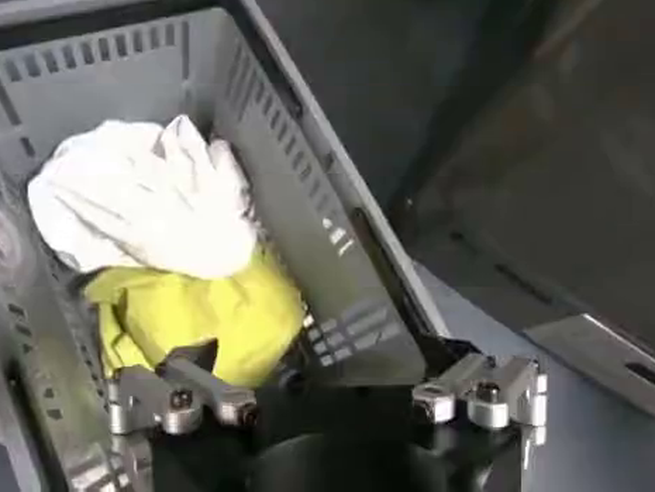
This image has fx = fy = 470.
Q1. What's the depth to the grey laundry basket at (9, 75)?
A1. About 41.7 centimeters

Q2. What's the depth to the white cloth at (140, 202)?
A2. About 49.6 centimeters

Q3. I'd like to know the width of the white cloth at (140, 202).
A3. About 23.2 centimeters

